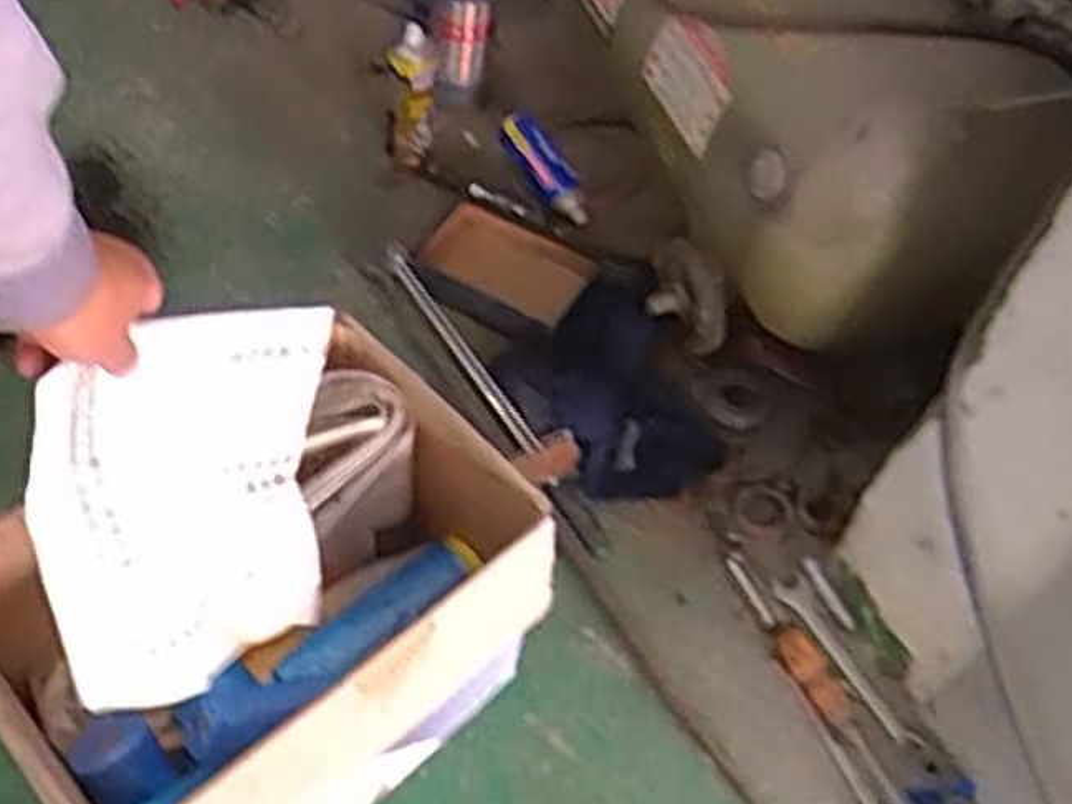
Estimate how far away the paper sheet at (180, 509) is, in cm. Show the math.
Edges: (170, 316), (170, 708)
True size ~ 26.5 cm
Apparent size = 708 - 316 = 392 px
Focal length ~ 1160 px
Distance = focal length * true size / apparent size = 1160 * 26.5 / 392 = 78.4 cm
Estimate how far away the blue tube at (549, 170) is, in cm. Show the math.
Edges: (508, 115), (585, 225)
True size ~ 18.6 cm
Apparent size = sqrt((585 - 508)**2 + (225 - 115)**2) = 134 px
Distance = focal length * true size / apparent size = 1160 * 18.6 / 134 = 161.0 cm
